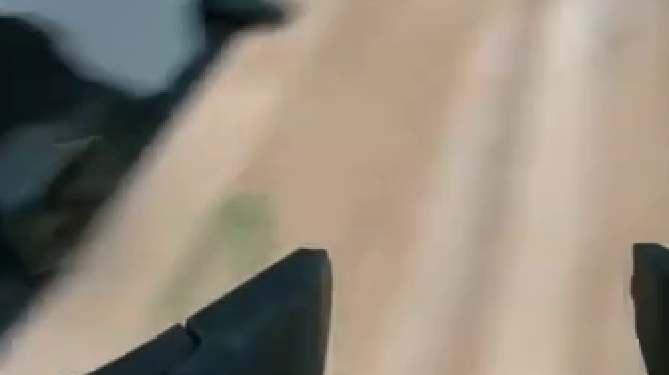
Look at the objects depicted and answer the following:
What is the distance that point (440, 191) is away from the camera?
0.339m

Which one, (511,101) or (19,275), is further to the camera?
(511,101)

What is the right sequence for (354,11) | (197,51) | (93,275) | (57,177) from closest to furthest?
(57,177), (93,275), (197,51), (354,11)

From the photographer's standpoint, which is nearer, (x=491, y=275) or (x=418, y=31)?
(x=491, y=275)

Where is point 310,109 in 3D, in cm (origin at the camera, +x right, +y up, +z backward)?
(-1.2, 4.4, -37.1)

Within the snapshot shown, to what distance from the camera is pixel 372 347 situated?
282 millimetres

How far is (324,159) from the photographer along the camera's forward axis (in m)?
0.349

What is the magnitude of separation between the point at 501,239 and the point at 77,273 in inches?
7.69

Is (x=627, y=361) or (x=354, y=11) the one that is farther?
(x=354, y=11)

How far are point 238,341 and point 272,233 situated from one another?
0.800ft

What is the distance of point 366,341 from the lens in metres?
0.284

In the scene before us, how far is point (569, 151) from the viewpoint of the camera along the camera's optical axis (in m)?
0.364

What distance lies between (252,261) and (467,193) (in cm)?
11.6

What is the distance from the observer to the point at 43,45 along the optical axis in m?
0.393

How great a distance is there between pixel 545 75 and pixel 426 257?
0.169 m

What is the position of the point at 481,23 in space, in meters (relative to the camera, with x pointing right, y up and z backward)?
(0.102, 0.114, -0.438)

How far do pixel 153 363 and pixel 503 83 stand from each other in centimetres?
36.1

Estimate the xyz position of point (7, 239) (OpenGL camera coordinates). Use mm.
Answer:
(-123, -19, -266)

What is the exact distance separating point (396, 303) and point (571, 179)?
130mm

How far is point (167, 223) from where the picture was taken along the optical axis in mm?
317

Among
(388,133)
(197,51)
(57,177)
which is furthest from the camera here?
(197,51)

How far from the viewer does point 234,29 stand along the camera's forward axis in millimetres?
412

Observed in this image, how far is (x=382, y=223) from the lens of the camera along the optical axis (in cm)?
32.4
